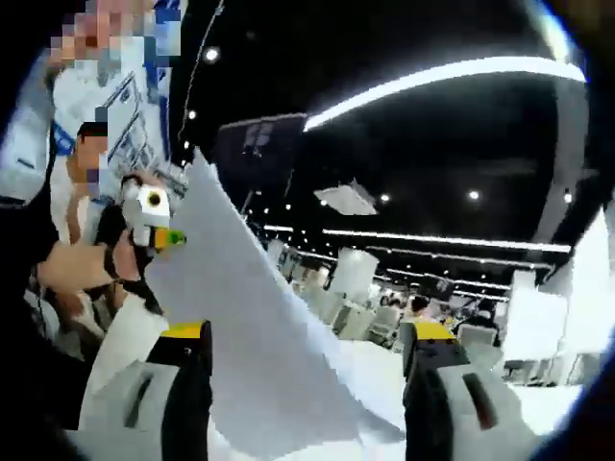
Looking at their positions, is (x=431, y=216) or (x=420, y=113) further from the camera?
(x=431, y=216)

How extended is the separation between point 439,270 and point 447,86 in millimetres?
5845

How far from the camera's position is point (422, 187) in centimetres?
281.0

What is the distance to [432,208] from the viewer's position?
3146 mm

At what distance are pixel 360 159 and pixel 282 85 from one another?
159.5 centimetres

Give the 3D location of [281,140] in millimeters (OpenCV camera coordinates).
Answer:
(-111, -381, 766)

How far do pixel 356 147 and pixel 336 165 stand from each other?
648mm

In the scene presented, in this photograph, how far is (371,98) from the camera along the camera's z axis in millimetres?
1430

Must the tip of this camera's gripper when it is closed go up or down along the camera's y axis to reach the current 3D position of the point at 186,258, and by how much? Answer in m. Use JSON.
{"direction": "up", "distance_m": 0.027}

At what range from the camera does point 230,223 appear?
0.593 feet

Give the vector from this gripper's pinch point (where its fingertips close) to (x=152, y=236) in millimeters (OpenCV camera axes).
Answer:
(-222, -50, 86)

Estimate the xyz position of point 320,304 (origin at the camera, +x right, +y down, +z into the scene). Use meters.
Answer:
(0.162, 0.936, 2.510)

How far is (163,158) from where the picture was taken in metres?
3.837

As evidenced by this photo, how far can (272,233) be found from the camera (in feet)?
19.904

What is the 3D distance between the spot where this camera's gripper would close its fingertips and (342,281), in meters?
6.839

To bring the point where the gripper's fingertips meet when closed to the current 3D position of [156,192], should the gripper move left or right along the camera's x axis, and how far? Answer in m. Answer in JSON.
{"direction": "left", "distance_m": 0.264}

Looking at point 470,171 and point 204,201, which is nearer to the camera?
point 204,201

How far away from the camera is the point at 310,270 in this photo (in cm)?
571.8

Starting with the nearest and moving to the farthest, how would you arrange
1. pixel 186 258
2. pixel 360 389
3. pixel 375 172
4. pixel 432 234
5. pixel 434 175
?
1. pixel 186 258
2. pixel 360 389
3. pixel 434 175
4. pixel 375 172
5. pixel 432 234

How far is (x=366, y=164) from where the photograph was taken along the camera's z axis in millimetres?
2941

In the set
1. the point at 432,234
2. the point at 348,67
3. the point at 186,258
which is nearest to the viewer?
the point at 186,258

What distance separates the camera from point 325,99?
2.055m

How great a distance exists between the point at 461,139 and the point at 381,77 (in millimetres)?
1173

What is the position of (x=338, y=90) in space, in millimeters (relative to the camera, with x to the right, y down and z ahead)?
(350, -1623, 1867)

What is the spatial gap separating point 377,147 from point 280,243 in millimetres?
4235

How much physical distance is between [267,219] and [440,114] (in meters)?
5.191

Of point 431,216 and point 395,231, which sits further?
point 395,231
